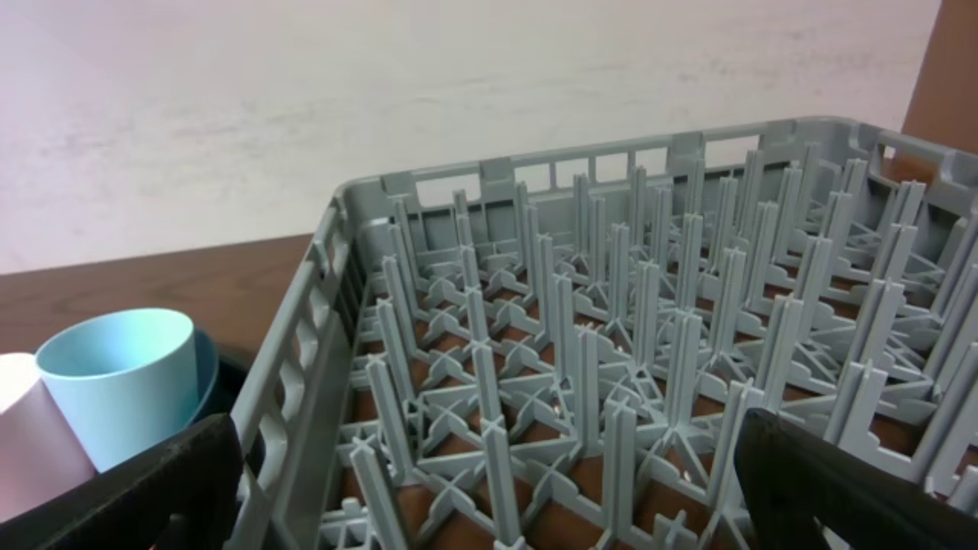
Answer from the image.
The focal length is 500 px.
**Question:** Say whether the arm needs to shift left or right to align with the light blue cup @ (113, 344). Reply in plain English.
**Answer:** I'd say left.

**Question:** How far to the left or right of where the gripper is pointing is the large grey plastic dishwasher rack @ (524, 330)? Measure in centimeters. Reply in plain English.
**Answer:** It comes to 3.0 centimeters right.

**Question:** Given the gripper's current pointing direction, how far ahead of the fingertips is the large grey plastic dishwasher rack? Measure in centimeters. Reply in plain English.
**Answer:** Roughly 26.8 centimeters ahead of the tips.

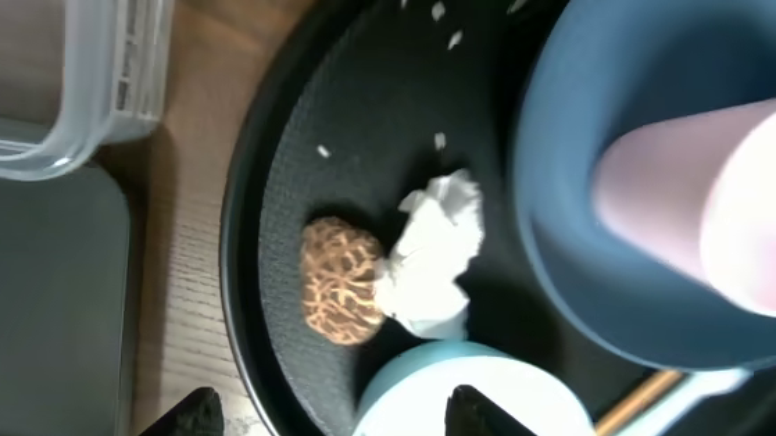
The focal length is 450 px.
**Question:** Say whether the arm needs to shift left or right to align with the white tissue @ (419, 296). Reply in plain English.
**Answer:** I'd say right.

**Question:** Given the gripper's current pointing direction, how far ahead of the fingertips is the white tissue? Measure in centimeters. Reply in plain English.
**Answer:** Roughly 9.9 centimeters ahead of the tips.

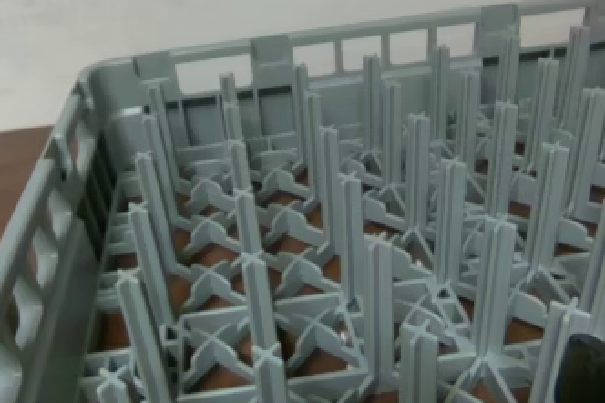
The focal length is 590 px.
**Question:** Say whether the arm needs to shift left or right to align with the large grey plastic dishwasher rack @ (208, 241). Reply in plain English.
**Answer:** I'd say left.

**Question:** Given the gripper's current pointing direction, how far ahead of the fingertips is the large grey plastic dishwasher rack? Measure in centimeters. Reply in plain English.
**Answer:** Roughly 27.7 centimeters ahead of the tips.

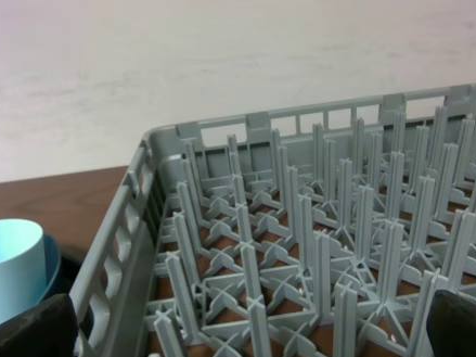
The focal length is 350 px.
**Question:** Say whether the arm needs to shift left or right to align with the light blue cup. Reply in plain English.
**Answer:** I'd say left.

**Question:** Given the gripper's current pointing direction, how far ahead of the fingertips is the light blue cup? Measure in centimeters. Reply in plain English.
**Answer:** Roughly 13.9 centimeters ahead of the tips.

